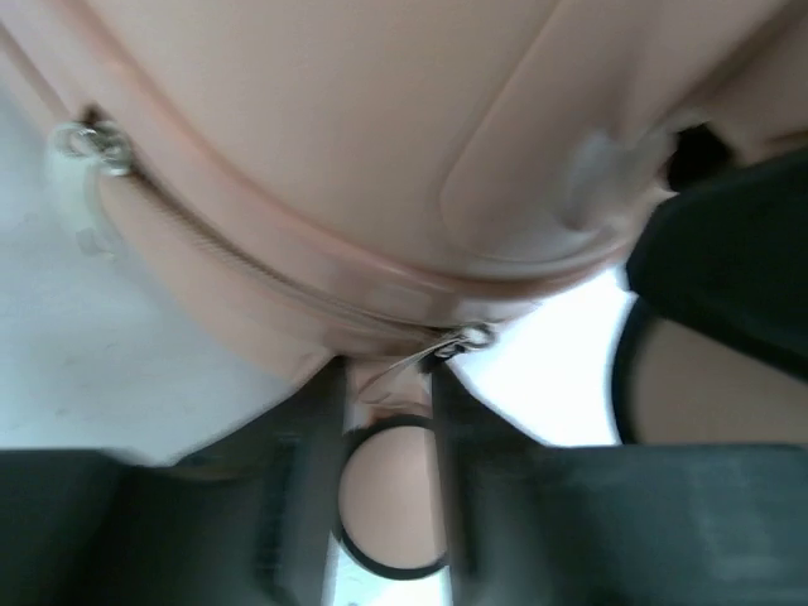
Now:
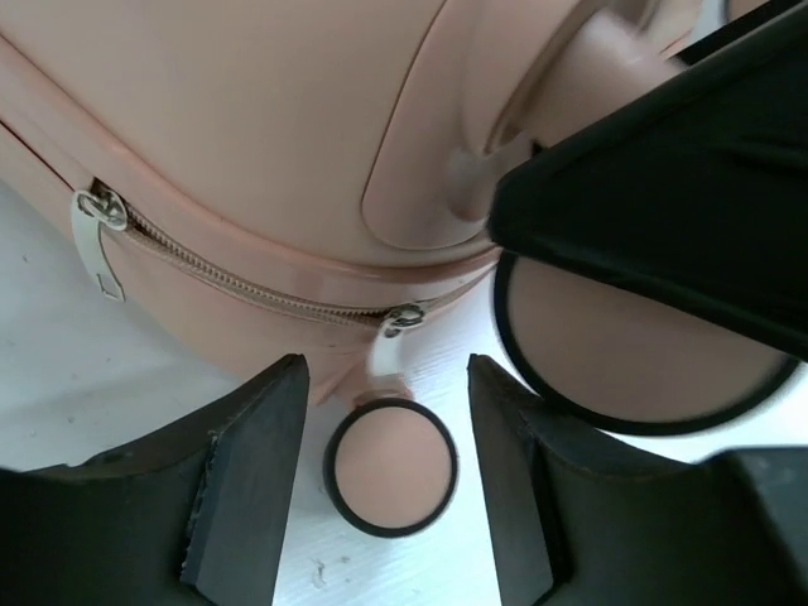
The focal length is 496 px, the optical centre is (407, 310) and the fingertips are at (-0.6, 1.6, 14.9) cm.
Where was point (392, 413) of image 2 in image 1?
[415, 434]
